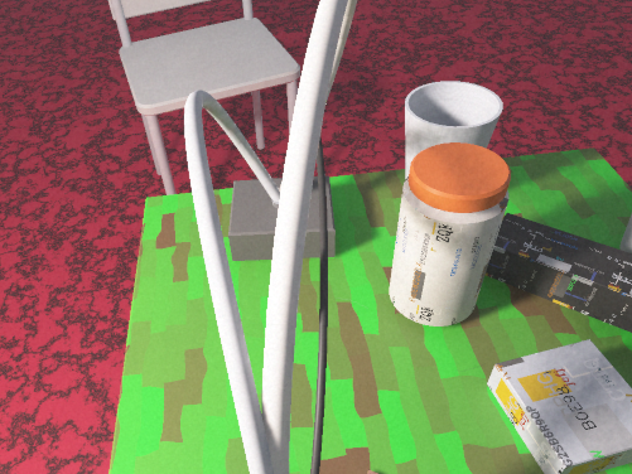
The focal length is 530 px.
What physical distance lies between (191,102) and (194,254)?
0.738 ft

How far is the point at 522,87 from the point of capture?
7.360 feet

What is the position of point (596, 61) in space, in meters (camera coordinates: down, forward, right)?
(-0.705, 2.381, 1.118)

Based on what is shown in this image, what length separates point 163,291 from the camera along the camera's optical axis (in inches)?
19.30

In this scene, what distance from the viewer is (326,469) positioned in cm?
36.6

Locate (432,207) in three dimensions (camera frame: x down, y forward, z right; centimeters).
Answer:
(-2.0, 38.3, 7.8)

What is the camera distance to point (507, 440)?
0.386 metres

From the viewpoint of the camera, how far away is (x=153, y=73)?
142.9cm

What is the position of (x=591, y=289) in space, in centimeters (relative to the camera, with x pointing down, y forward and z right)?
(4.3, 45.2, 21.5)

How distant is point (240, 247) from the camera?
1.659 feet

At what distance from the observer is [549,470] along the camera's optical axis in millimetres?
361

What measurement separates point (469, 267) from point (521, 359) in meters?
0.076

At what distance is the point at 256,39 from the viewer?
5.118 feet

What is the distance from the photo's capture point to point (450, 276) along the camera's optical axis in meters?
0.412
